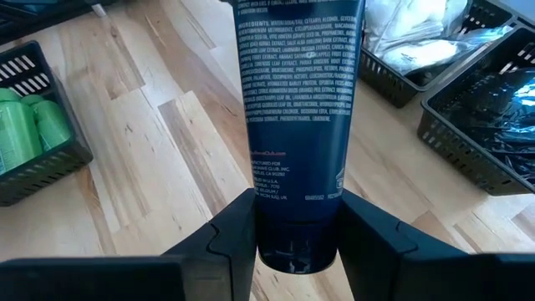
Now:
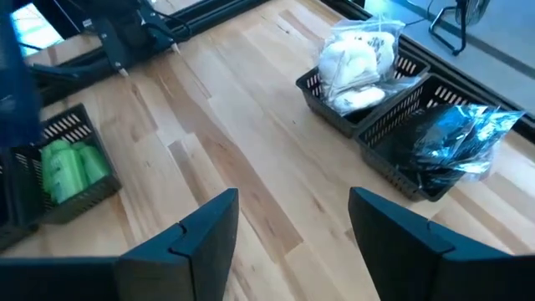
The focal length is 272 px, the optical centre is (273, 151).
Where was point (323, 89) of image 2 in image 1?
[369, 42]
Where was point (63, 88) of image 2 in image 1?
[16, 23]
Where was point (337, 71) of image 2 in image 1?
[393, 16]
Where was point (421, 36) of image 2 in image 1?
hidden
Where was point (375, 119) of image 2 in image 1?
[450, 79]
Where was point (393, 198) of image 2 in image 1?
[460, 189]
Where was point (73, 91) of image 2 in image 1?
[31, 30]
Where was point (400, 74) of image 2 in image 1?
[466, 30]
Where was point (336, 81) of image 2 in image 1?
[388, 31]
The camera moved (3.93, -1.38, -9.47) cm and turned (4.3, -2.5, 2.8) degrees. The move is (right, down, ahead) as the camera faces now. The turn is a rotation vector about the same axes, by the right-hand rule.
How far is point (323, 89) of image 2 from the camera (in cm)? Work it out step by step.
Same point in image 1: (369, 42)
Lens distortion: small
With the camera's turn undone = (369, 42) rotated by (-4.3, 2.5, -2.8) degrees = (375, 59)
Disparity in x = 375 - 323 = 52 px
Pixels from centre = 375 - 273 = 102 px
Depth = (focal length * move right - pixels from centre * move ahead) / disparity = (272 * 3.93 - 102 * (-9.47)) / 52 = (1068.96 - (-965.94)) / 52 = 2034.9 / 52 = 39.1 cm
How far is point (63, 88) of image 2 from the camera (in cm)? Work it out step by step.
Same point in image 1: (16, 23)
Lens distortion: small
With the camera's turn undone = (16, 23) rotated by (-4.3, 2.5, -2.8) degrees = (40, 63)
Disparity in y = 63 - 88 = -25 px
Pixels from centre = 63 - 151 = -88 px
Depth = (focal length * move down - pixels from centre * move ahead) / disparity = (272 * (-1.38) - (-88) * (-9.47)) / (-25) = (-375.36 - 833.36) / (-25) = -1208.72 / (-25) = 48.3 cm
